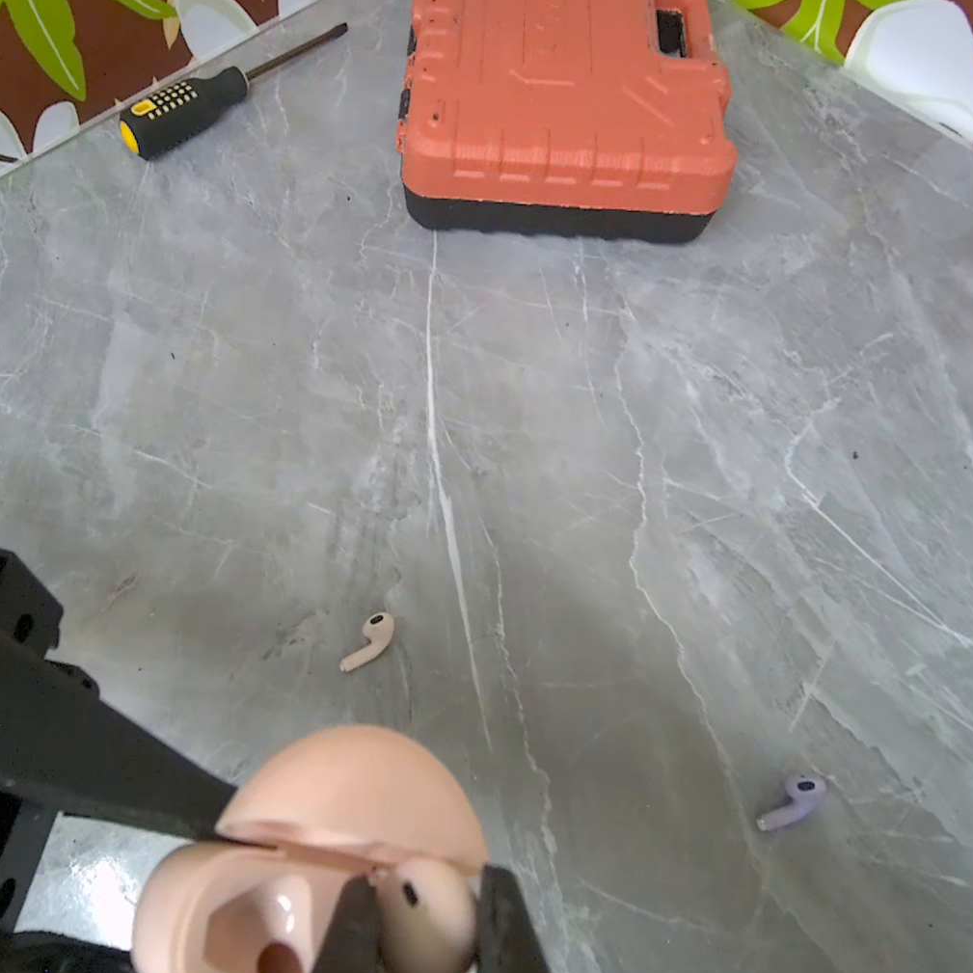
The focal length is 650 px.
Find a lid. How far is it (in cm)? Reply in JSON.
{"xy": [362, 778], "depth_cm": 9.7}
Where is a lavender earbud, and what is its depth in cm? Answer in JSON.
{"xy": [799, 805], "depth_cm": 28.2}
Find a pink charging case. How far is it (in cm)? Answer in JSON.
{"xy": [211, 929], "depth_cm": 9.1}
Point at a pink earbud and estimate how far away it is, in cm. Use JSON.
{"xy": [430, 956], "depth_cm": 9.0}
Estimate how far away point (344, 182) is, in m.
0.432
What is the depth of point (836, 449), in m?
0.355
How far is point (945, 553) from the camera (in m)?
0.332
